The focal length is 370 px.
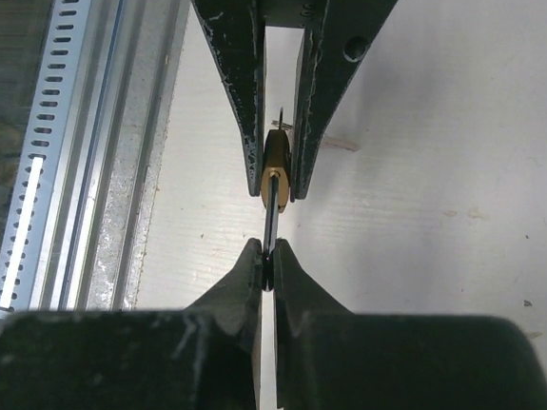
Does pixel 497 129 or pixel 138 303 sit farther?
pixel 138 303

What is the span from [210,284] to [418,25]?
20.8cm

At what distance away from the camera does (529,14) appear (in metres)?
0.210

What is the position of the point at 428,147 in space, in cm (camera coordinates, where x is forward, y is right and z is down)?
(21.6, 9.1, -3.3)

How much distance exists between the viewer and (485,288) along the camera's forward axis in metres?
0.200

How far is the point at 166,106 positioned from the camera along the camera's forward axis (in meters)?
0.265

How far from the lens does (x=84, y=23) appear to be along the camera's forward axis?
0.957 ft

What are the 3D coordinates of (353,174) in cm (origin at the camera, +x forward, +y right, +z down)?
(22.5, 4.8, -1.8)

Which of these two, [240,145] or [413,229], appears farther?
[240,145]

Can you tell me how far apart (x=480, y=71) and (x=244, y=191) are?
0.158 metres

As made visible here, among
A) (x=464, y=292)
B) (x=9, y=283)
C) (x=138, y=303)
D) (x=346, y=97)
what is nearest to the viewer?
(x=464, y=292)

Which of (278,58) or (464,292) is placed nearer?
(464,292)

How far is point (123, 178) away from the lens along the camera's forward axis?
0.268 metres

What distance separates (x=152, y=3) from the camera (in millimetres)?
279

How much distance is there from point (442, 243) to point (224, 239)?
132 mm

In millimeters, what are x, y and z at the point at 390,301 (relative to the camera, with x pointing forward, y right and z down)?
(211, 67, 55)

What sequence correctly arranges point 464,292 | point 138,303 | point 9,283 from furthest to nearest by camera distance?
point 9,283
point 138,303
point 464,292

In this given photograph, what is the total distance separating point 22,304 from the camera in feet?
0.908

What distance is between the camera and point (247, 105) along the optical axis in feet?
0.432

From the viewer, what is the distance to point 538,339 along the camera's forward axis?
0.192 metres

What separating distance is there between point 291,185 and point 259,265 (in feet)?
0.206

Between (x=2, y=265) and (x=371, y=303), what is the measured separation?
0.911 ft

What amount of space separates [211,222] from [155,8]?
0.171 m
